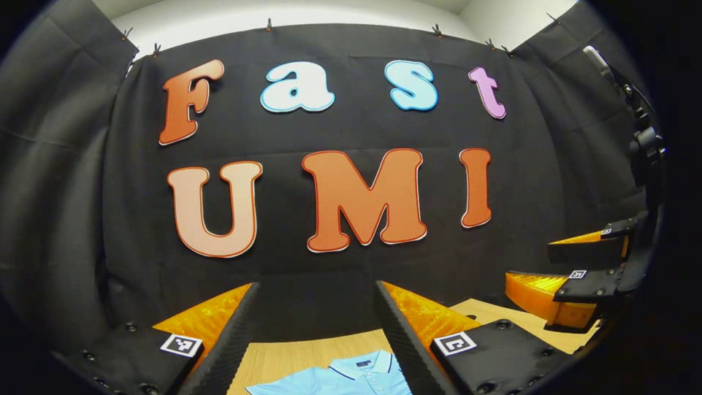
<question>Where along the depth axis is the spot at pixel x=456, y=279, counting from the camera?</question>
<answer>~75.5 cm</answer>
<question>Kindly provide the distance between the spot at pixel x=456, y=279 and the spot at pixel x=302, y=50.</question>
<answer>~112.2 cm</answer>
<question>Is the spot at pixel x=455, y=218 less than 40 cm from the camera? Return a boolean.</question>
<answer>false</answer>
